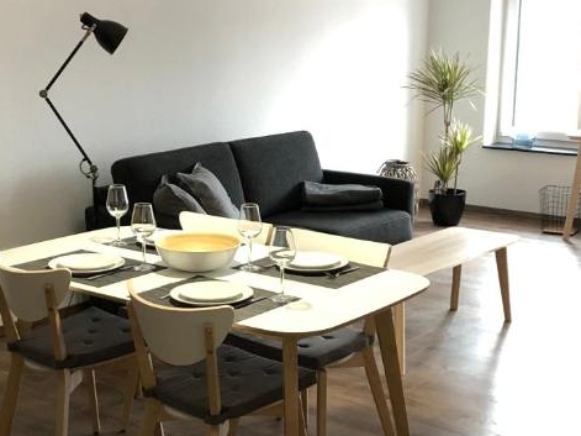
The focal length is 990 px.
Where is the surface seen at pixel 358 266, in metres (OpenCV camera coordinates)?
(0.23, 0.17, 3.39)

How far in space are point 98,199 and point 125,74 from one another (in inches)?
32.6

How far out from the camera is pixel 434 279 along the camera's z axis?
593 centimetres

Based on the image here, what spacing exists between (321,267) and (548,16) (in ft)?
16.3

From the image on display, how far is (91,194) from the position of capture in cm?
520

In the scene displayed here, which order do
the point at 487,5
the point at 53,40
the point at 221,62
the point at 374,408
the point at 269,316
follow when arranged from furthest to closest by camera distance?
the point at 487,5 > the point at 221,62 > the point at 53,40 > the point at 374,408 > the point at 269,316

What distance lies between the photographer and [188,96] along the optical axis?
5.76 m

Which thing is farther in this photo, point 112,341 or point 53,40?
point 53,40

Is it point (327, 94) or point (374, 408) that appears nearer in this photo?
point (374, 408)

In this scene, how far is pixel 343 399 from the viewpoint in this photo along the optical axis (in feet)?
13.4

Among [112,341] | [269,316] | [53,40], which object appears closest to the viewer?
[269,316]

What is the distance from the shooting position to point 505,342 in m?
4.79

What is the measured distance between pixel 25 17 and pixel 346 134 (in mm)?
3007

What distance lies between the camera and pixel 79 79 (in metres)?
5.08

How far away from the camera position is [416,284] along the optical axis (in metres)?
3.20

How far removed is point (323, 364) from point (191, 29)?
307cm

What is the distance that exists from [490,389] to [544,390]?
226mm

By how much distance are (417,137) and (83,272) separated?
523 centimetres

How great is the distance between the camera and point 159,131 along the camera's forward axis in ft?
18.4

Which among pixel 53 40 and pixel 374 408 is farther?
pixel 53 40

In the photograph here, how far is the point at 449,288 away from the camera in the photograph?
5779 mm

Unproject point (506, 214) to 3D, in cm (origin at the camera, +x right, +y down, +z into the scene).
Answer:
(171, -3, 790)

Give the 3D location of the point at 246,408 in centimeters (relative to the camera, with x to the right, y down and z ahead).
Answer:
(-13, 55, 283)
